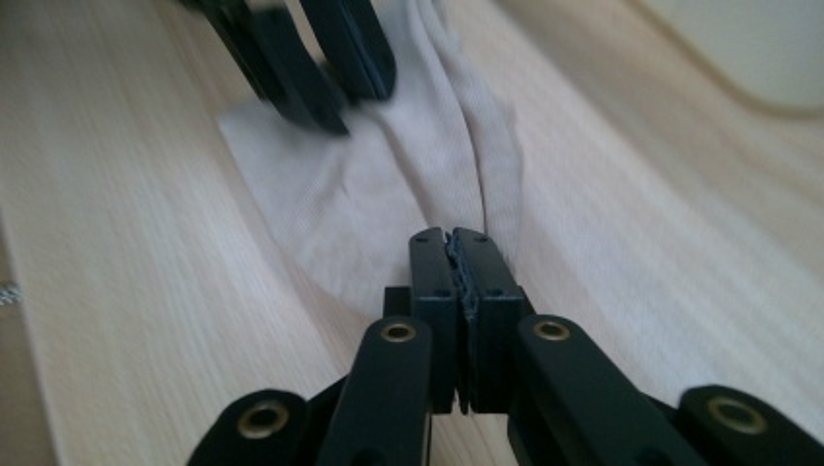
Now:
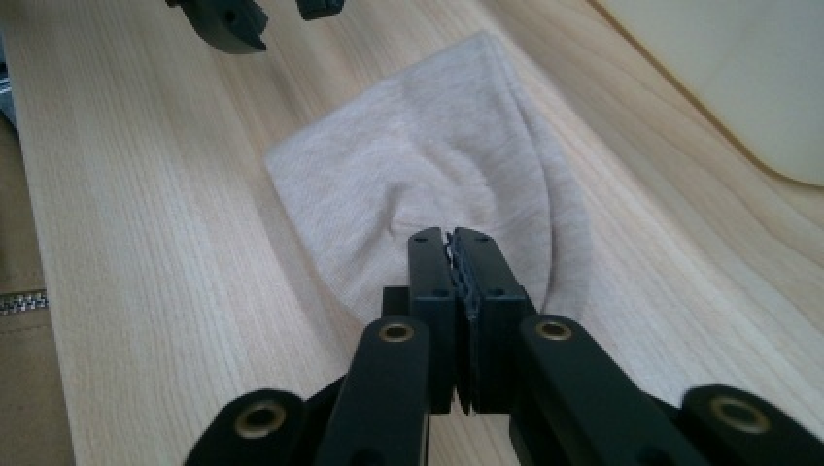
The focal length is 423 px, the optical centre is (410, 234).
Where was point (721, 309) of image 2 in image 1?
[696, 245]
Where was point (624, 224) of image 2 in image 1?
[594, 165]
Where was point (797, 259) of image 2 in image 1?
[777, 187]
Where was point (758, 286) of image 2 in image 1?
[735, 218]
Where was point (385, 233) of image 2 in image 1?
[338, 190]
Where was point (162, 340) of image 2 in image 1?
[130, 315]
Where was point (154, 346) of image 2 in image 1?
[123, 322]
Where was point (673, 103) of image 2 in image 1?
[645, 35]
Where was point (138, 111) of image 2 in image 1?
[95, 91]
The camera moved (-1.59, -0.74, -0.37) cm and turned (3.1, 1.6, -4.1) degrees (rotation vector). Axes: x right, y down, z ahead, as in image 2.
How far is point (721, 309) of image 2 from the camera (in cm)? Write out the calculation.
Match in image 1: (696, 245)
Lens distortion: small
Corrected for the turn = (696, 245) rotated by (-3.1, -1.6, 4.1) degrees = (678, 287)
Disparity in x = 678 - 721 = -43 px
Pixels from centre = 678 - 410 = 268 px
Depth = (focal length × move right - pixels from centre × move ahead) / disparity = (423 × (-1.59) - 268 × (-0.37)) / (-43) = (-672.57 - (-99.16)) / (-43) = -573.41 / (-43) = 13.3 cm
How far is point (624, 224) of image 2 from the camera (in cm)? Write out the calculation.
Match in image 1: (594, 165)
Lens distortion: small
Corrected for the turn = (594, 165) rotated by (-3.1, -1.6, 4.1) degrees = (583, 202)
Disparity in x = 583 - 624 = -41 px
Pixels from centre = 583 - 410 = 173 px
Depth = (focal length × move right - pixels from centre × move ahead) / disparity = (423 × (-1.59) - 173 × (-0.37)) / (-41) = (-672.57 - (-64.01)) / (-41) = -608.56 / (-41) = 14.8 cm
